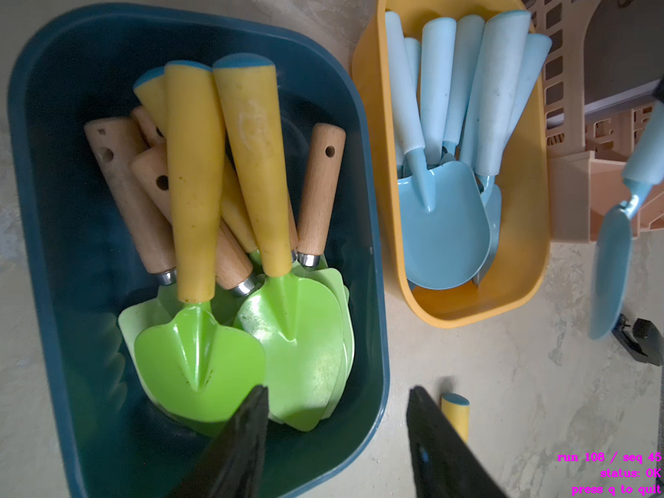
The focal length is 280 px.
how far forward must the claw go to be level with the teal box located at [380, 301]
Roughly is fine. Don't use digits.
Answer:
Eight centimetres
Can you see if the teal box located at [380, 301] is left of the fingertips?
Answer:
No
